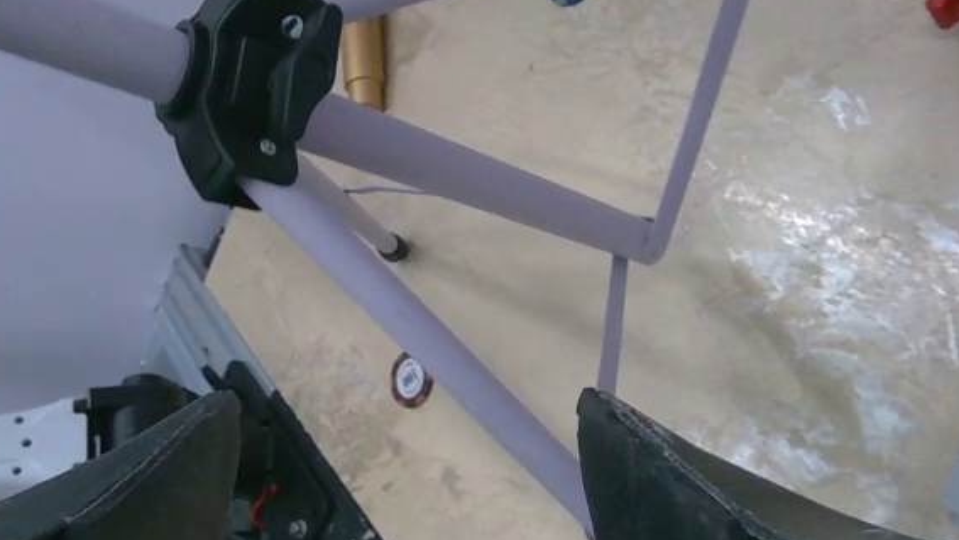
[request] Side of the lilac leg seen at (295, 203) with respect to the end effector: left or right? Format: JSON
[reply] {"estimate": "left"}
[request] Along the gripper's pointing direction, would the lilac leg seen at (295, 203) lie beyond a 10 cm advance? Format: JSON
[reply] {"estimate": false}
